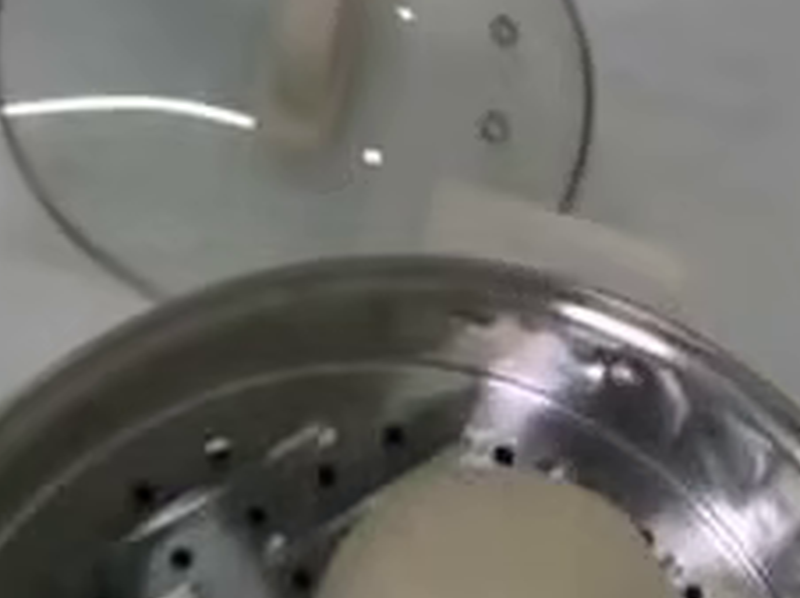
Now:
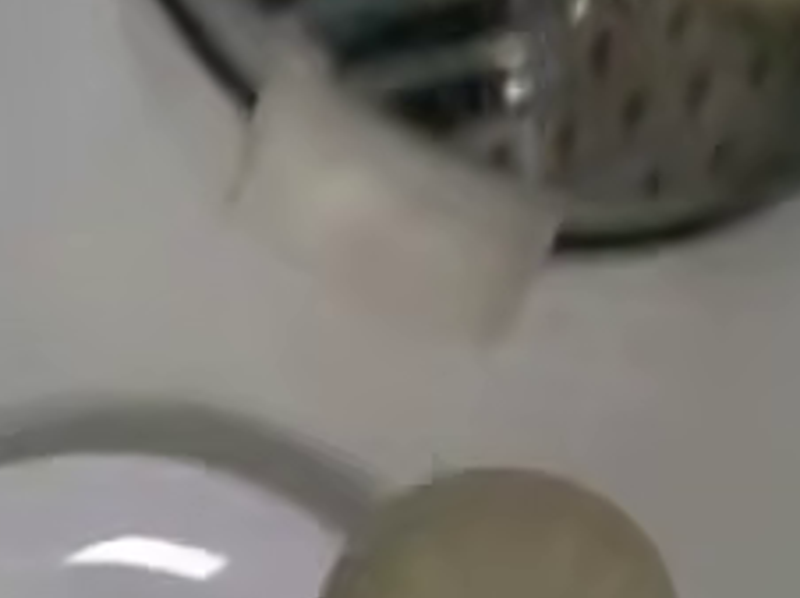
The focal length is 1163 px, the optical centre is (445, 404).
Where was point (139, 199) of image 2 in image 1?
out of view
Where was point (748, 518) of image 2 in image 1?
out of view
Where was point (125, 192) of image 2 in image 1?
out of view
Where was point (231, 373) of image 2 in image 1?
out of view
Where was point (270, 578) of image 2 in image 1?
out of view
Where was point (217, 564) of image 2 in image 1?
out of view
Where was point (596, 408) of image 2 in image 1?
out of view
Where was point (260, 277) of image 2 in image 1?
out of view
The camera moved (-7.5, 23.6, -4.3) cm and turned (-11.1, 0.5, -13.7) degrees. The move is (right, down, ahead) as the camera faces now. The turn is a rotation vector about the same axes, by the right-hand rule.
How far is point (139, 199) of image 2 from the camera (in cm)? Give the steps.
Same point in image 1: out of view, so can't triangulate
Depth by eye ≈ 48.3 cm
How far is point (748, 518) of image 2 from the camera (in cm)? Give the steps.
Same point in image 1: out of view, so can't triangulate
Depth by eye ≈ 55.2 cm
